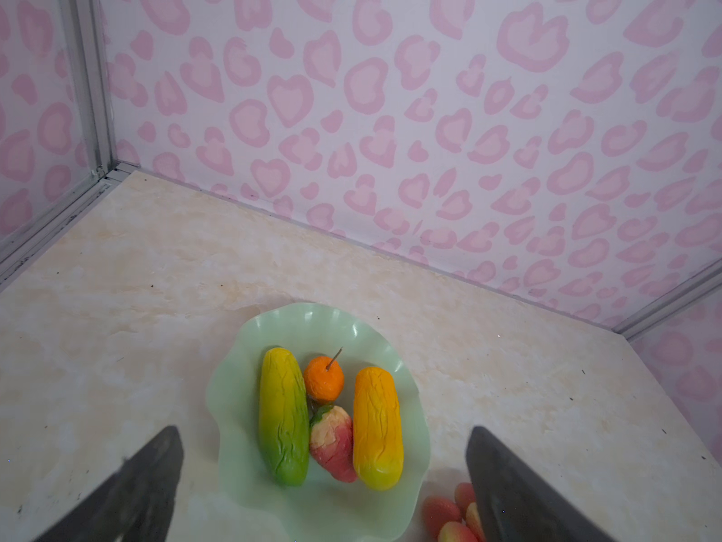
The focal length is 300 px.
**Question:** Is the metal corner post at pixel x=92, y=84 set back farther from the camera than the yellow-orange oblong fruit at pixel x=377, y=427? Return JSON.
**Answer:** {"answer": true}

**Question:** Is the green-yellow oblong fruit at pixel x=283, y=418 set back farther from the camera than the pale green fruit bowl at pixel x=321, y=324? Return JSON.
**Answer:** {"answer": false}

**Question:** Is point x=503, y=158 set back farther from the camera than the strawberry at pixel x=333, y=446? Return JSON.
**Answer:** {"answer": true}

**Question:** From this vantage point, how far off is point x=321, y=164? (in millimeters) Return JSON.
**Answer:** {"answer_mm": 546}

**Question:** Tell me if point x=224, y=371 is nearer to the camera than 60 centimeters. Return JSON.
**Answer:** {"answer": true}

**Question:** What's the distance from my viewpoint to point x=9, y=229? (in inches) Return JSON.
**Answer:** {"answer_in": 14.3}

